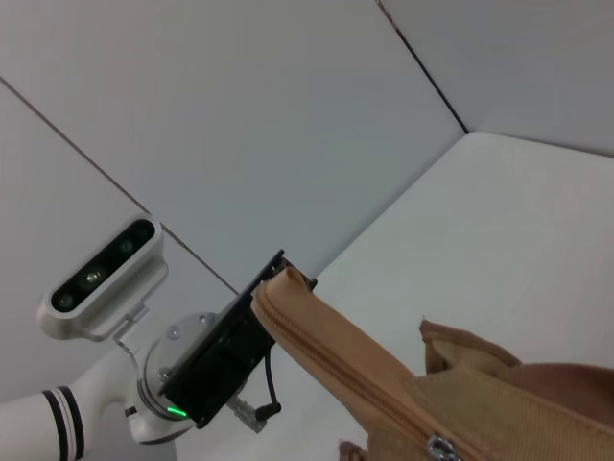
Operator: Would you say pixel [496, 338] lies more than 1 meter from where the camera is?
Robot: No.
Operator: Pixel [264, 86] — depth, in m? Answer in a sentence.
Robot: The range from the camera to pixel [264, 86] is 0.737 meters.
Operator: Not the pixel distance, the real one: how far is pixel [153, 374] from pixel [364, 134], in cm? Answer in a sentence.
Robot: The actual distance between pixel [153, 374] and pixel [364, 134] is close to 53.0 centimeters.
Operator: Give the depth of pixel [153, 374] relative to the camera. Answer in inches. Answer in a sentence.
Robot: Seen from the camera, pixel [153, 374] lies at a depth of 13.2 inches.
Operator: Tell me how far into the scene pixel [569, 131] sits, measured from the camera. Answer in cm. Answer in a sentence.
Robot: The range from the camera to pixel [569, 131] is 61.3 centimeters.
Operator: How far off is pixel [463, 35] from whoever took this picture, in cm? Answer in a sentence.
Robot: Looking through the camera, pixel [463, 35] is about 64.4 centimeters away.
